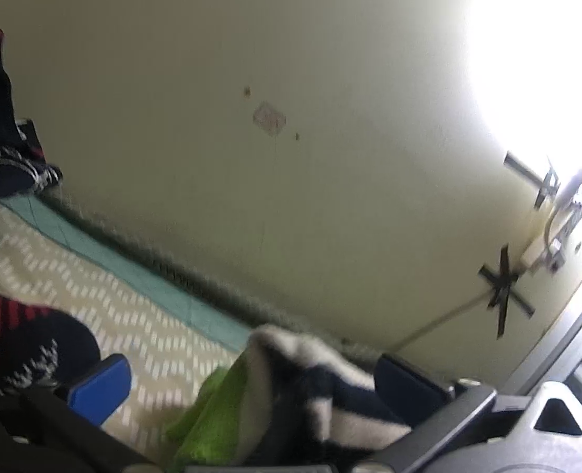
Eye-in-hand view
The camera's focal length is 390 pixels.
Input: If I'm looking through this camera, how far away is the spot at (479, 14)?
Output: 41.3 centimetres
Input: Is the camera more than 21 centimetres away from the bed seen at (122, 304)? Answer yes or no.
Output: yes
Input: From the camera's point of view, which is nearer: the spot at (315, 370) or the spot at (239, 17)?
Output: the spot at (315, 370)
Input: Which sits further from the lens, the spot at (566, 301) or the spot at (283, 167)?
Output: the spot at (566, 301)
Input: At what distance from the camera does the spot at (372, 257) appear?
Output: 49.6 centimetres
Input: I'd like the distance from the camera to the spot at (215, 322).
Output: 38.4 centimetres
